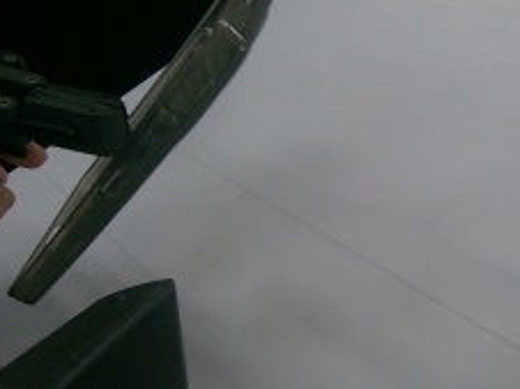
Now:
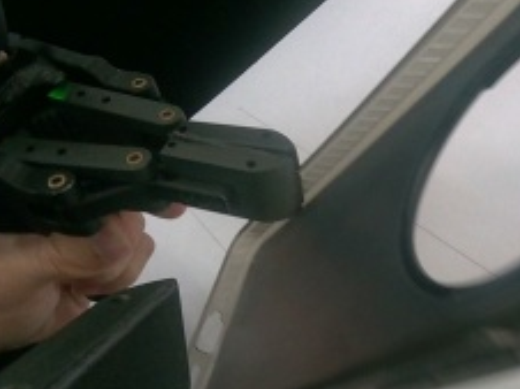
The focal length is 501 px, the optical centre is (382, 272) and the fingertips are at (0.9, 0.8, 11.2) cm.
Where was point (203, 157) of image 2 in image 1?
[56, 104]
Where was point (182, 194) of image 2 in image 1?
[40, 130]
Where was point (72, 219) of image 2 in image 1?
out of view
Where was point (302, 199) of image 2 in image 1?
[129, 136]
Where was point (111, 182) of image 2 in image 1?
out of view
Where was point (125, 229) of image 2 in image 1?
out of view
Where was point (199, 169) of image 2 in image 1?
[53, 112]
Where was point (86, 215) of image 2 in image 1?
out of view
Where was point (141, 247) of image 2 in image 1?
[3, 197]
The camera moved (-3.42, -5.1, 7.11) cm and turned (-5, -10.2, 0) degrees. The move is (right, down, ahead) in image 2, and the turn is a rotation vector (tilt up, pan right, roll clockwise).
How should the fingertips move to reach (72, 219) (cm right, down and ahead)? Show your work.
Same point in image 1: out of view, so can't triangulate
Estimated depth: about 15.1 cm
Right of the camera = (x - centre x) * depth / focal length = (72 - 382) * 15.1 / 501 = -9.3 cm
Down from the camera = (y - centre y) * depth / focal length = (219 - 272) * 15.1 / 501 = -1.6 cm
From the fingertips = (right, down, depth) - fingertips = (-9.3, -1.6, 15.1) - (0.9, 0.8, 11.2) = (-10.2, -2.4, 3.9) cm
Between the fingers? no
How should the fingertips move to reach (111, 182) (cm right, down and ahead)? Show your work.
Same point in image 1: out of view, so can't triangulate
Estimated depth: about 14.8 cm
Right of the camera = (x - centre x) * depth / focal length = (111 - 382) * 14.8 / 501 = -8.0 cm
Down from the camera = (y - centre y) * depth / focal length = (182 - 272) * 14.8 / 501 = -2.7 cm
From the fingertips = (right, down, depth) - fingertips = (-8.0, -2.7, 14.8) - (0.9, 0.8, 11.2) = (-8.9, -3.5, 3.6) cm
Between the fingers? no
